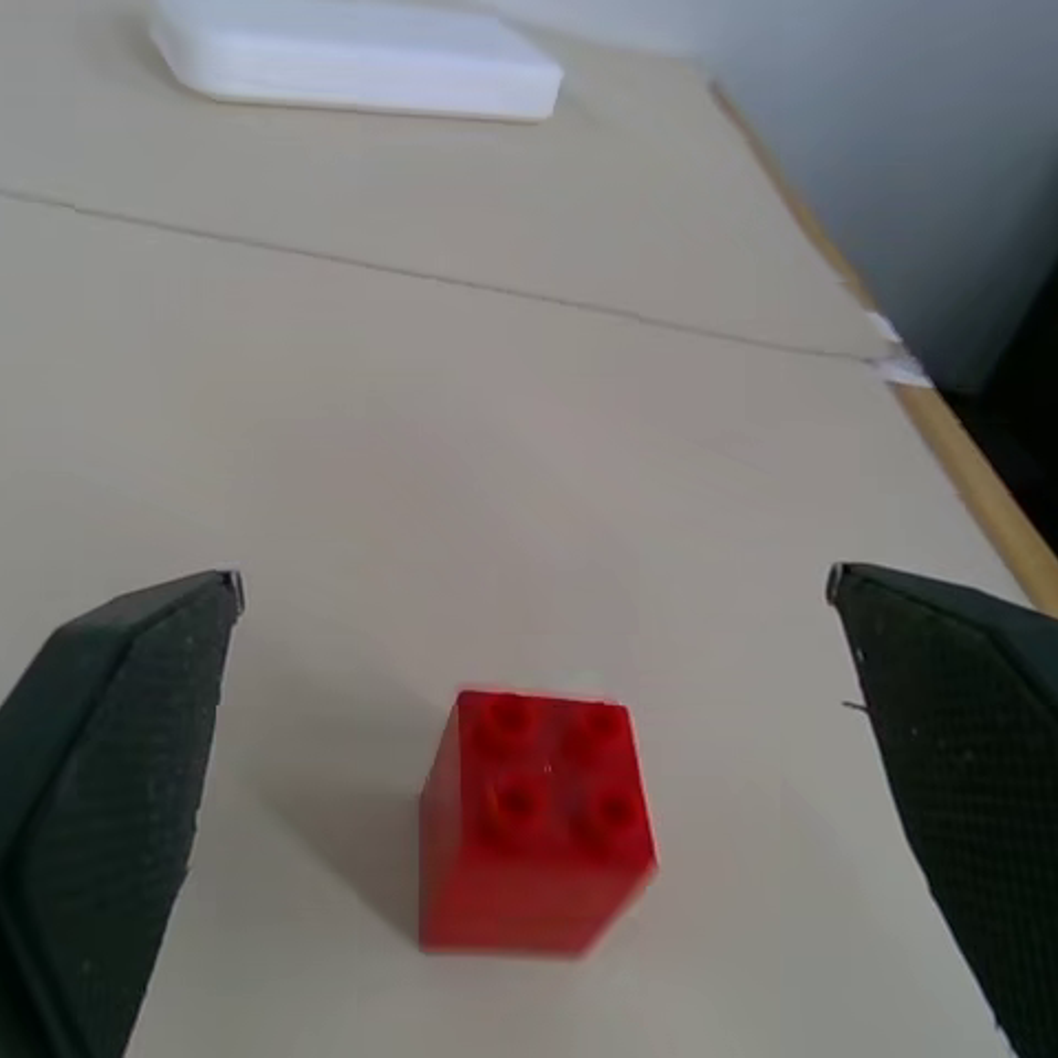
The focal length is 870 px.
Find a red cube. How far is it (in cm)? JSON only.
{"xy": [534, 816], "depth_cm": 12.5}
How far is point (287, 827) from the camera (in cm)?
14.8
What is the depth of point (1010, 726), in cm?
7.0
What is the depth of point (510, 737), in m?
0.132
